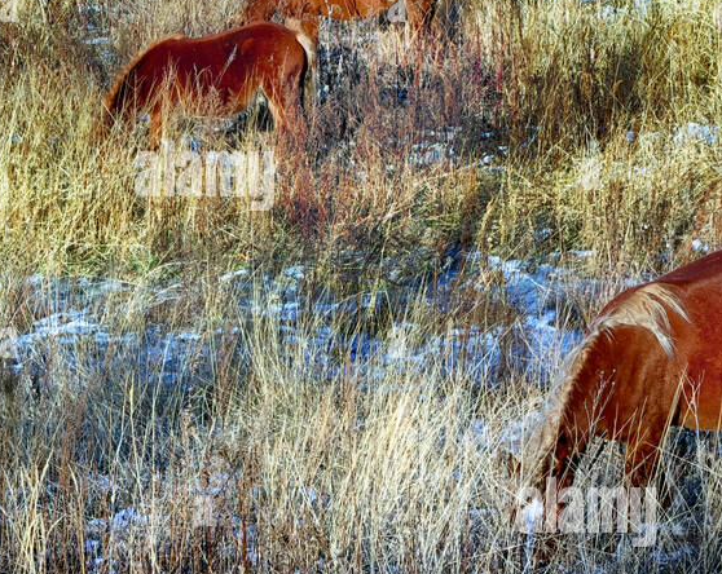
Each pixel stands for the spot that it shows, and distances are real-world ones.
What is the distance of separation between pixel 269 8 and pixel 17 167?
1.77 meters

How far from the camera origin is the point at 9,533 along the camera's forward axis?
3.64 meters

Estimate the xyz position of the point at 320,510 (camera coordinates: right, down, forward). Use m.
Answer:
(-0.11, 0.59, 3.76)

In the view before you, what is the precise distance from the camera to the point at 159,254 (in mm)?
5860

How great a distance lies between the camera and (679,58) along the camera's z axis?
23.9 feet

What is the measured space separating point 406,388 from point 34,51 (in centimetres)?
452

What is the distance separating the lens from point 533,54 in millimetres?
7347

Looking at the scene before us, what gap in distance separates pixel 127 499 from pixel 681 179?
10.5 feet

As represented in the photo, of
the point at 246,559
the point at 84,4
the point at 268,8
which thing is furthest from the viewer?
the point at 84,4

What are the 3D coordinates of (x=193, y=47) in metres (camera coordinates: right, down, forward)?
(-0.74, -1.06, 6.15)

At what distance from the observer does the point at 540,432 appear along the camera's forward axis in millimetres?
3510

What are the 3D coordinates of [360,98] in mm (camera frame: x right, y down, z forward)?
(-6, -935, 7033)

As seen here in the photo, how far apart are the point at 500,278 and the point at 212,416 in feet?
5.55

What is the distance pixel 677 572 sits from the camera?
361cm

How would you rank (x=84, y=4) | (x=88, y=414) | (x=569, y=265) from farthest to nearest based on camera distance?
(x=84, y=4), (x=569, y=265), (x=88, y=414)

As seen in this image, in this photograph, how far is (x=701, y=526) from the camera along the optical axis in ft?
12.2

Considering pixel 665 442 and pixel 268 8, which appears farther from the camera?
pixel 268 8

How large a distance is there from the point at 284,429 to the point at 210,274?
5.74 feet

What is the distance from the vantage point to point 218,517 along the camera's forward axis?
3736mm

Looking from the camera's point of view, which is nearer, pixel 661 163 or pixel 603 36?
pixel 661 163

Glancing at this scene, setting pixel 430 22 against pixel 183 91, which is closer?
pixel 183 91

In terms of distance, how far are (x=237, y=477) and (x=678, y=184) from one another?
9.79ft

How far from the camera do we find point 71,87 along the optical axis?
7286 mm
